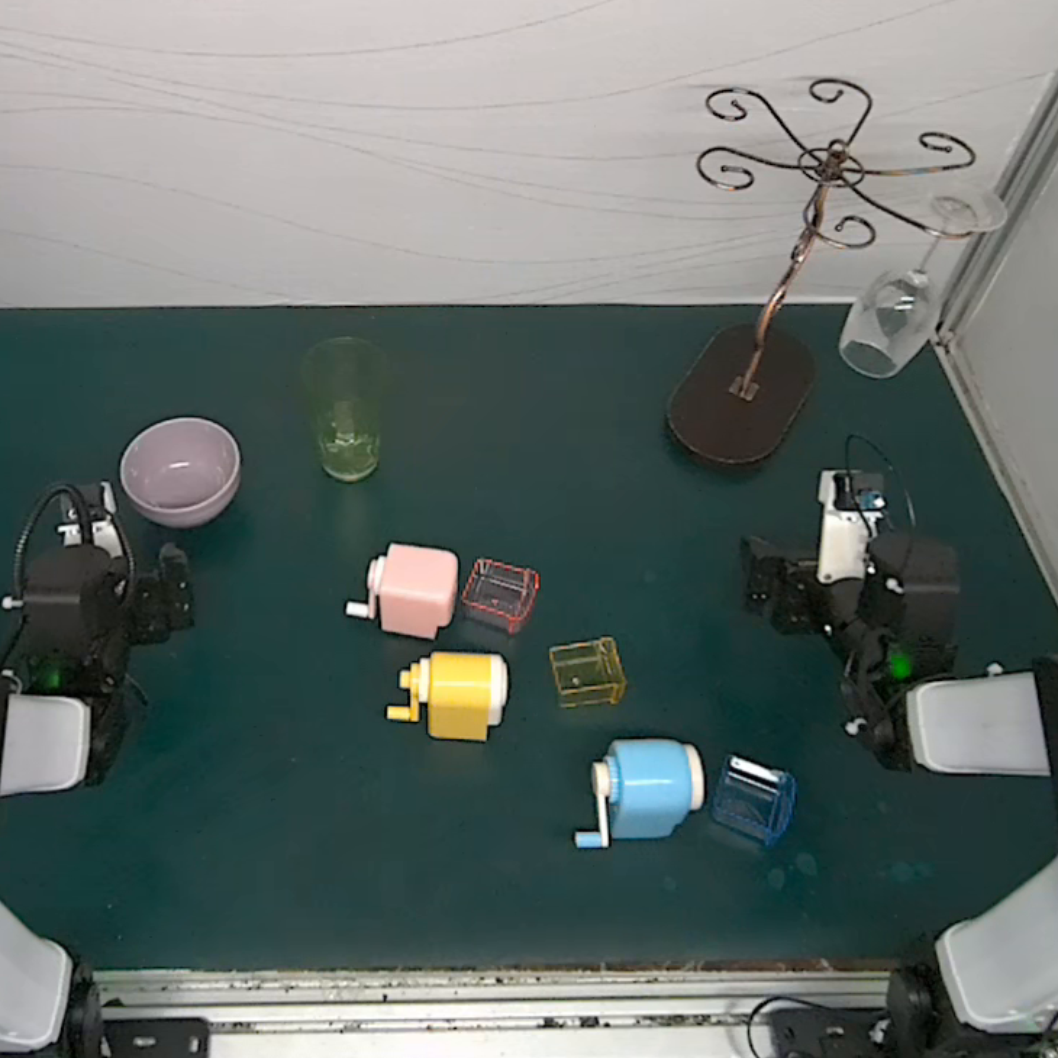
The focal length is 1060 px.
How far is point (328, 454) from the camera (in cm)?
106.4
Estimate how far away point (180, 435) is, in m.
1.03
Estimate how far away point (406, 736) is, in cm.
92.1
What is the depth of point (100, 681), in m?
0.75
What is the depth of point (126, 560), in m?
0.81
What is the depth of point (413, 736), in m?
0.92
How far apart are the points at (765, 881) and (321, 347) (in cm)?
59.8
